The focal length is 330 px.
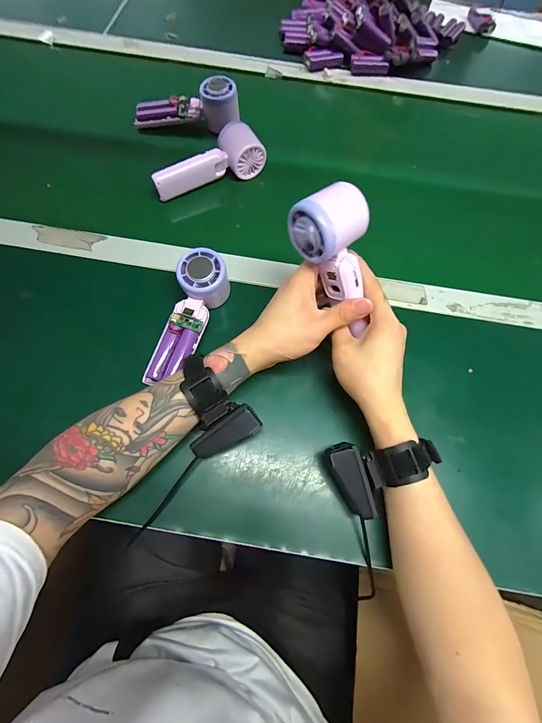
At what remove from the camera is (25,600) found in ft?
0.738

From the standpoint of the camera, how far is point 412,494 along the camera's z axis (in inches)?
11.75

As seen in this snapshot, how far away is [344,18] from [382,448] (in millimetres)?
732

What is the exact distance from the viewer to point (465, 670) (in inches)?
9.79

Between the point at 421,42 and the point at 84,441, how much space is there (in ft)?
2.685

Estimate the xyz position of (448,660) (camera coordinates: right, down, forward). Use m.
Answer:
(0.138, 0.232, 0.256)

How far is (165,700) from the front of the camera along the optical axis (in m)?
0.250

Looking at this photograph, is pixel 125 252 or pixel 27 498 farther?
pixel 125 252

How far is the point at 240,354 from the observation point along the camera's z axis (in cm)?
32.4

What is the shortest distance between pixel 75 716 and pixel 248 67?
847 mm

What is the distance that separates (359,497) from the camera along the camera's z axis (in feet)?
1.027

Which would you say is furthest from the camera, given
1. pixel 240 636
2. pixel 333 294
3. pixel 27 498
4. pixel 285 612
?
pixel 285 612

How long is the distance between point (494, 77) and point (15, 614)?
1.087 metres

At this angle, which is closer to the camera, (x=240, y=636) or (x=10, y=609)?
(x=10, y=609)

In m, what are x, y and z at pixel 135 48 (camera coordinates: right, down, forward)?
(-0.241, -0.560, 0.589)

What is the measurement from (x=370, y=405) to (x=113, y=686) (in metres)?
0.310

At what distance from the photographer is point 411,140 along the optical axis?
57.9 cm

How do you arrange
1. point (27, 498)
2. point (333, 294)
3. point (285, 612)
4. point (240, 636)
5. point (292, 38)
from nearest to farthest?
1. point (27, 498)
2. point (333, 294)
3. point (240, 636)
4. point (285, 612)
5. point (292, 38)

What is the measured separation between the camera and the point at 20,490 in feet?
0.850

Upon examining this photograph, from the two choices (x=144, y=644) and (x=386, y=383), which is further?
(x=144, y=644)

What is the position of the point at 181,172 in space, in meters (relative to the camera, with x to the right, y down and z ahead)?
(-0.123, -0.258, 0.450)

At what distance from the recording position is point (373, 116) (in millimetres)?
587

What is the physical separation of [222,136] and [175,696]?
0.619m
